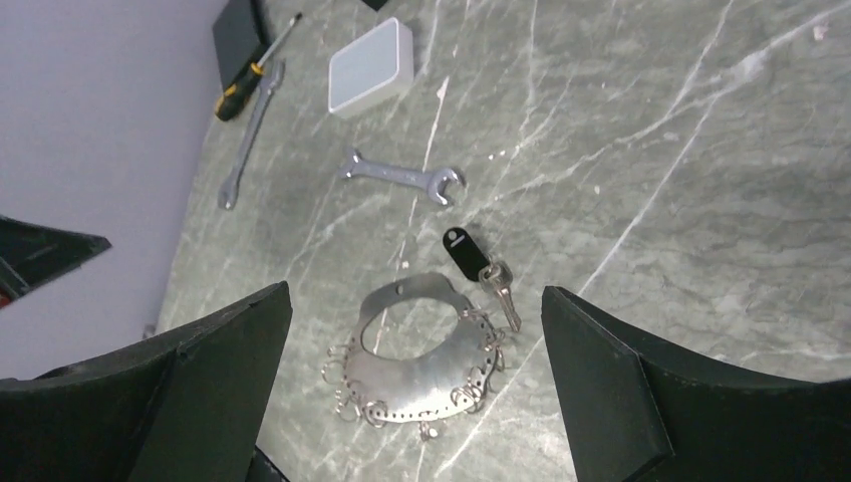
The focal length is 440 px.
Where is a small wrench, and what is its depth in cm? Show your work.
Pixel: (229, 191)
Edges: (223, 208), (278, 60)
Size in pixels = sqrt((278 - 223)**2 + (208 - 60)**2) = 158 px
True size ~ 22.3 cm
Distance = focal length * true size / size in pixels = 440 * 22.3 / 158 = 62.1 cm
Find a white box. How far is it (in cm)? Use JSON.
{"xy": [370, 67], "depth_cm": 43.9}
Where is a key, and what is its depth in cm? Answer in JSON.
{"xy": [495, 275], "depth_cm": 33.4}
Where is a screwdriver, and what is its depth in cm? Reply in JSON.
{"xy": [232, 102], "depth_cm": 63.2}
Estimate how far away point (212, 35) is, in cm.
72.5
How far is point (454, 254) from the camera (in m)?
0.342
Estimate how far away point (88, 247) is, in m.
0.397
